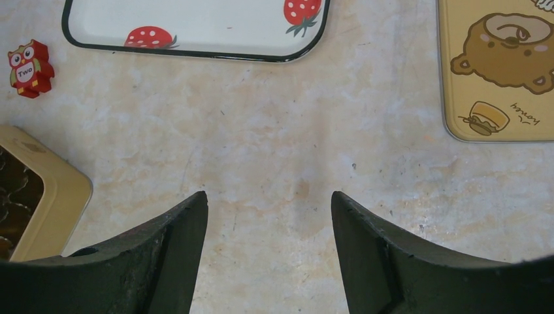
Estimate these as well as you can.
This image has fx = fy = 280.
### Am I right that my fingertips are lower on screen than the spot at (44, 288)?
No

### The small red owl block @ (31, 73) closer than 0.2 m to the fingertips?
No

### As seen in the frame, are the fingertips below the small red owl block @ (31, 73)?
Yes

